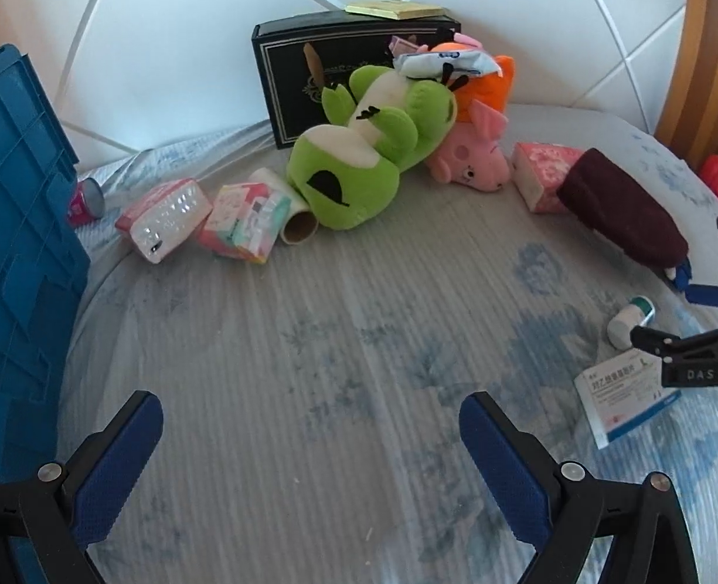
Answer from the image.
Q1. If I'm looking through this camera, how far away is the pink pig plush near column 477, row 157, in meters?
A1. It's 0.399 meters away.

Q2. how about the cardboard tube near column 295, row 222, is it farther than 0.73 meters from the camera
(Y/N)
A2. N

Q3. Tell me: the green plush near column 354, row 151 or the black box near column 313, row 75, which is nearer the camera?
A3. The green plush is nearer the lens.

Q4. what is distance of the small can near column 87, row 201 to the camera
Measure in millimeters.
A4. Approximately 409 millimeters.

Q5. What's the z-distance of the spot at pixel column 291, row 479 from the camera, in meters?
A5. 0.249 meters, roughly.

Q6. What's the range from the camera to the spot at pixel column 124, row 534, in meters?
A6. Close to 0.207 meters.

